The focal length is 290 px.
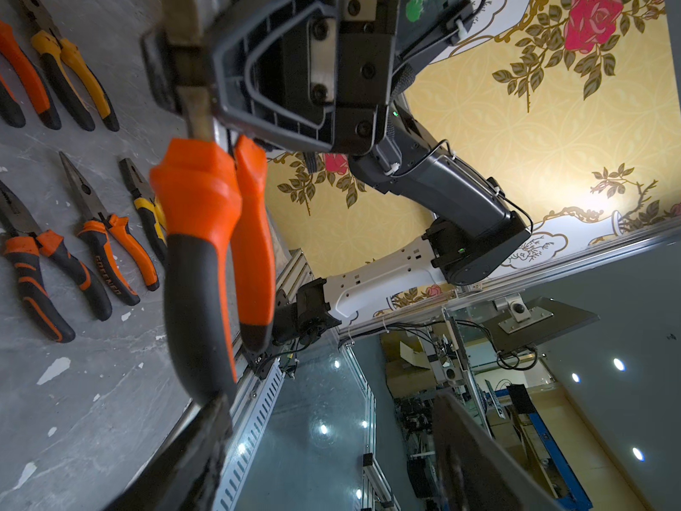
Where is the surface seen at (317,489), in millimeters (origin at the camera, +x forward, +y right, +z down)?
(543, -45, 409)

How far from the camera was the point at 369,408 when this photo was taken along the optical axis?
3.137 ft

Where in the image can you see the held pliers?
(200,208)

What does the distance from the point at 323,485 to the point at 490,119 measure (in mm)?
827

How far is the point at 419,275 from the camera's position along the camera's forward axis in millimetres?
440

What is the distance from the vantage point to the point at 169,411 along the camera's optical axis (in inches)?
12.92

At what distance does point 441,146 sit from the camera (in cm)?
28.5

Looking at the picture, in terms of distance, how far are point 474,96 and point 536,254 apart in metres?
0.41

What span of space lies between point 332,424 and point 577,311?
62.3 cm

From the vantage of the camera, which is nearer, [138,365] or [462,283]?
[138,365]

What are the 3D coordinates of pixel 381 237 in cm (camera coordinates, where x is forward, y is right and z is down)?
(81.3, 11.5, -4.8)

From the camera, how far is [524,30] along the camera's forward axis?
62.3 cm

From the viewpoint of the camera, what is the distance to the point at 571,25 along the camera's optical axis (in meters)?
0.61

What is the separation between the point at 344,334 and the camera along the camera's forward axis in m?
0.90

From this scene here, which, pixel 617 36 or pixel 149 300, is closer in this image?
pixel 149 300

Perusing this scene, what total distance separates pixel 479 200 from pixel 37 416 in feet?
1.48

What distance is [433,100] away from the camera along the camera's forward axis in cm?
68.0

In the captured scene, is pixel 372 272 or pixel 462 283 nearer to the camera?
pixel 462 283
